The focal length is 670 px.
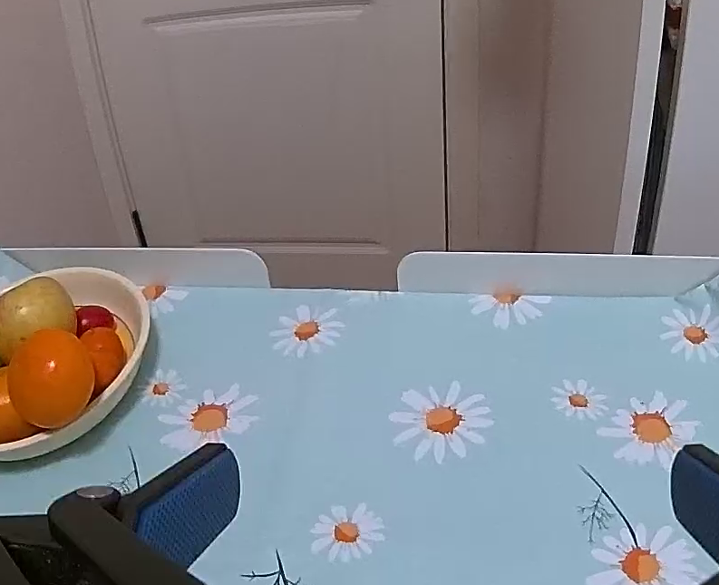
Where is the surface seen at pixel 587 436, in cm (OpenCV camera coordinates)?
(14.0, 9.0, 39.7)

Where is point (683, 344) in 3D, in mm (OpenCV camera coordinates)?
(232, 38, 448)

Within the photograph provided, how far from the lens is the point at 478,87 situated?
1290 millimetres

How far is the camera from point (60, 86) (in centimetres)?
134.2

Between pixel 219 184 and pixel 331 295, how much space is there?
1075 millimetres

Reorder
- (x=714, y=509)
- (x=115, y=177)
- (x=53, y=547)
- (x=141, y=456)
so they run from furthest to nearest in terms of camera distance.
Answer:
(x=115, y=177) > (x=141, y=456) > (x=714, y=509) > (x=53, y=547)

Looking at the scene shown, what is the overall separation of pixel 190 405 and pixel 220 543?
11.6cm

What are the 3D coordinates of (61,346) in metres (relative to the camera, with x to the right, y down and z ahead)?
(-0.184, 0.033, 0.385)

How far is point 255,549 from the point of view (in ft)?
1.17

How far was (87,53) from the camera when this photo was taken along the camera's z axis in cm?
135.9

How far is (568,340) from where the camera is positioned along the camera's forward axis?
1.530 ft

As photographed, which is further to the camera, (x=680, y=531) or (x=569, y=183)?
(x=569, y=183)

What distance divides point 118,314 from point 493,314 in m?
0.29

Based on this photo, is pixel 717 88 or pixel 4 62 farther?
pixel 4 62

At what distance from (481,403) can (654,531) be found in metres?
0.14

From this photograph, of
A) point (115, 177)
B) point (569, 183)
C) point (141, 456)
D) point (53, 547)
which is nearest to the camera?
point (53, 547)

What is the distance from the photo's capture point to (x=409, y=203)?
148.8 centimetres

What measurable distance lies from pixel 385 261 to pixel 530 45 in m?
0.61

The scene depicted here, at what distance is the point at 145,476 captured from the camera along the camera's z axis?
40.4 cm

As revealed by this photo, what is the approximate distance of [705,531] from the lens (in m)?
0.10

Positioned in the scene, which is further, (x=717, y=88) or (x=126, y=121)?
(x=126, y=121)

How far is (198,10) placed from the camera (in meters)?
1.28

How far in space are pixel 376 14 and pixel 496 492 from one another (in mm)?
1082
